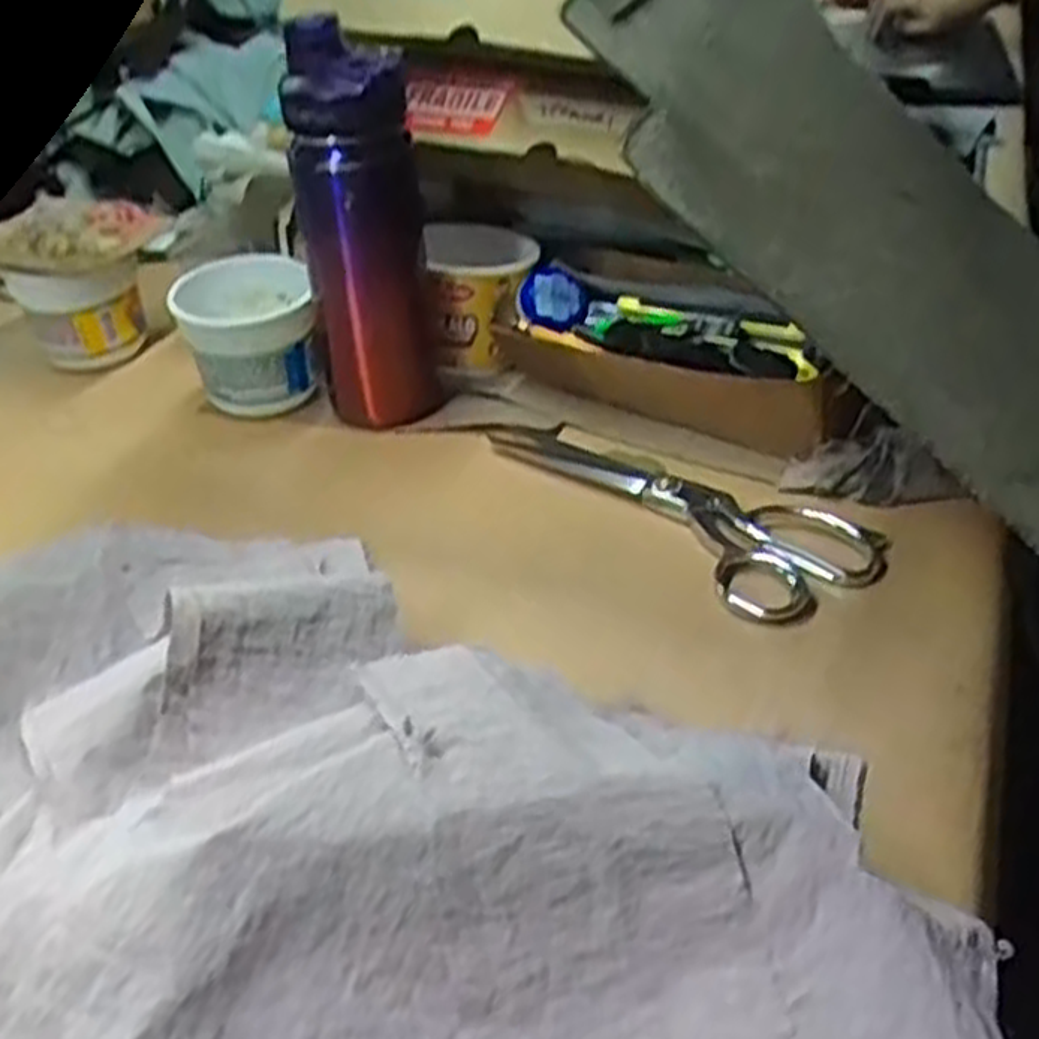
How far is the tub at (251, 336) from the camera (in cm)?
73.4
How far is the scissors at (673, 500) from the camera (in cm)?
61.2
